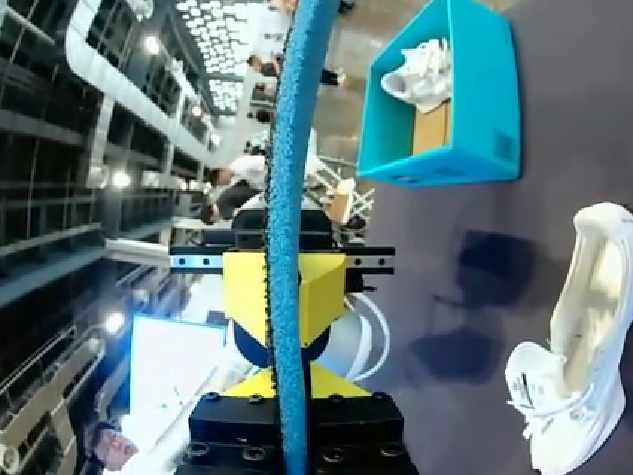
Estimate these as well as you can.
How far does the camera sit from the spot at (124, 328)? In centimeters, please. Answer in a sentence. Relative to the camera, the spot at (124, 328) sits at a depth of 595.3 centimeters.
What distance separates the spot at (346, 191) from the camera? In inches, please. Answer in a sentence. The spot at (346, 191) has a depth from the camera of 94.1 inches.
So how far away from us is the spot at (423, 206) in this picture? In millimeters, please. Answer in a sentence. Seen from the camera, the spot at (423, 206) lies at a depth of 676 millimeters.
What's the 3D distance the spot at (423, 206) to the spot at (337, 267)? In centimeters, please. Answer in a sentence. The distance of the spot at (423, 206) from the spot at (337, 267) is about 61.8 centimeters.
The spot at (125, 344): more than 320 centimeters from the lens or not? yes
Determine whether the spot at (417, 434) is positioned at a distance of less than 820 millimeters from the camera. yes
